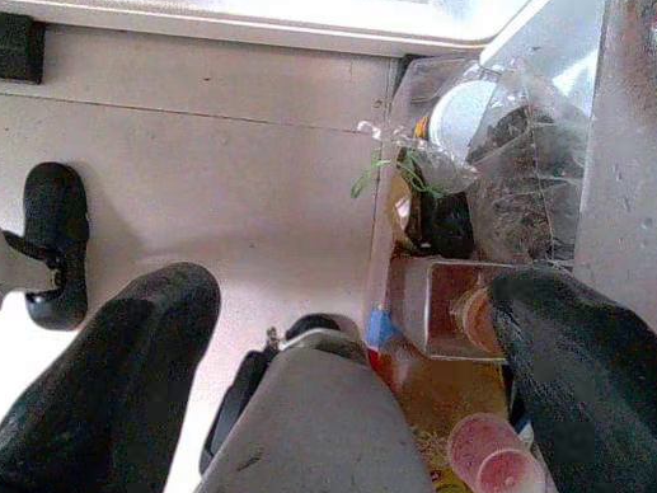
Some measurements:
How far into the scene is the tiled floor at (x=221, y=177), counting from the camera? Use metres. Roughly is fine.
0.58 m.
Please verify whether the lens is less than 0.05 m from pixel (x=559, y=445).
No.
